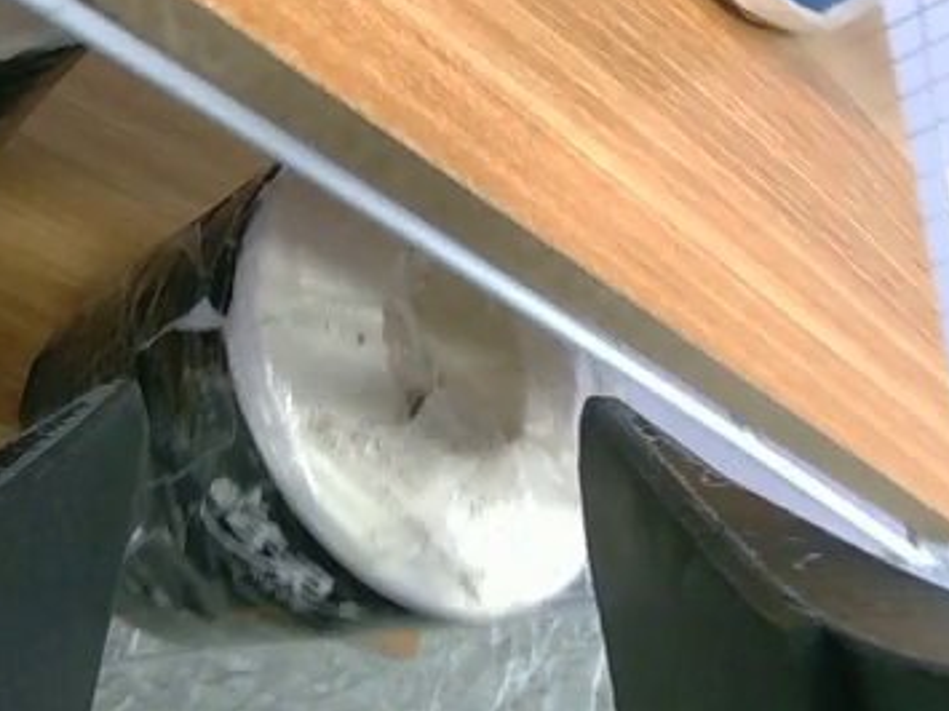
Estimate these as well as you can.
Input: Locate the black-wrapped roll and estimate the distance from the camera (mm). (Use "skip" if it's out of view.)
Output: (421, 477), 191 mm
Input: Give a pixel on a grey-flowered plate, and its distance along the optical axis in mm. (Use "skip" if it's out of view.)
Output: skip
